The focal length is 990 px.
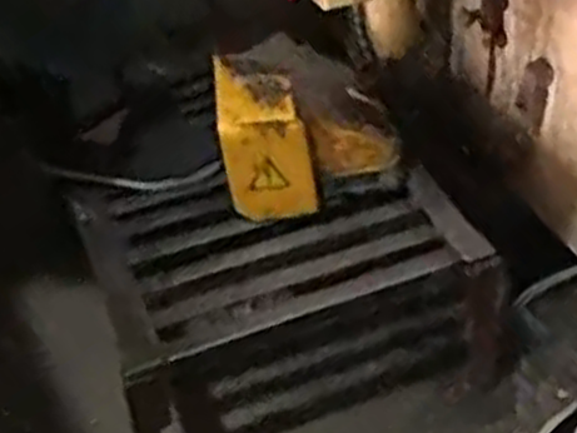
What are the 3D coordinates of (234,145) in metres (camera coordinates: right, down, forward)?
(-0.063, -0.084, 1.189)

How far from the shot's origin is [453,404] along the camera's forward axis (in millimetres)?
1369

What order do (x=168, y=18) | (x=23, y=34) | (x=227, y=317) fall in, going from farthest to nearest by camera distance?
(x=168, y=18)
(x=23, y=34)
(x=227, y=317)

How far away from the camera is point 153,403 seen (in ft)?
3.874

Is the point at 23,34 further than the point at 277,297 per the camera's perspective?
Yes

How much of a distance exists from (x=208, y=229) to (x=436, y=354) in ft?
1.223

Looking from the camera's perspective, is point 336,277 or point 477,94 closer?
point 336,277

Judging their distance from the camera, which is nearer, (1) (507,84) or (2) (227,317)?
(2) (227,317)

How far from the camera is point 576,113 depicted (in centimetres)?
129.4

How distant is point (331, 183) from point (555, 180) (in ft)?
1.091

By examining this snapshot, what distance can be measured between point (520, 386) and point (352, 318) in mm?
254

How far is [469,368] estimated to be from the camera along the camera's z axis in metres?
1.376

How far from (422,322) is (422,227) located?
0.198 meters

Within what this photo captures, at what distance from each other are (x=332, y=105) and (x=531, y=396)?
1.584 ft

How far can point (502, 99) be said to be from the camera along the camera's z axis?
1415mm

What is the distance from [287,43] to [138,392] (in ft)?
1.601

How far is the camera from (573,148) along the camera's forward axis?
133.0 centimetres

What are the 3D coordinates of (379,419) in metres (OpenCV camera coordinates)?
(0.126, 0.280, 1.366)

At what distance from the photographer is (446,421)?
53.70 inches

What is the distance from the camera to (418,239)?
1.243 metres

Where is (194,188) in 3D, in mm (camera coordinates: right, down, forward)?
(-125, -38, 1354)

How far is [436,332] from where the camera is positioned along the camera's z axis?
139.8 cm

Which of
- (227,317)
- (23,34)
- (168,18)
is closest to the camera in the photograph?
(227,317)
